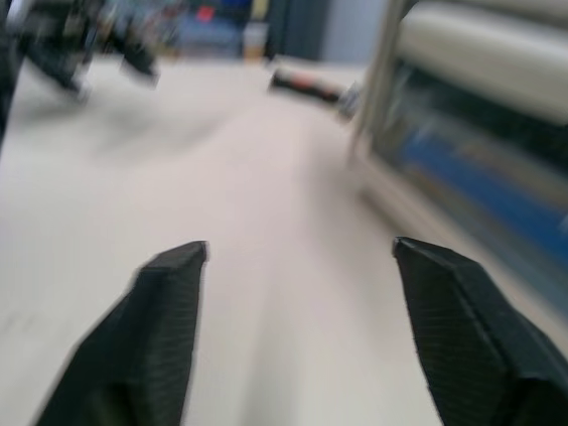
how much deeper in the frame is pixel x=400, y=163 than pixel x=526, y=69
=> about 12.0 cm
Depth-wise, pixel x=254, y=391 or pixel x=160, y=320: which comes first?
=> pixel x=160, y=320
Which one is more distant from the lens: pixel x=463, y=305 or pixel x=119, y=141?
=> pixel x=119, y=141
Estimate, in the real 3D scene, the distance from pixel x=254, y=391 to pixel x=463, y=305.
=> about 16.1 cm
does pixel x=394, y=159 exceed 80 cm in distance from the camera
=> no
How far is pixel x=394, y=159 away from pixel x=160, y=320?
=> about 29.8 cm
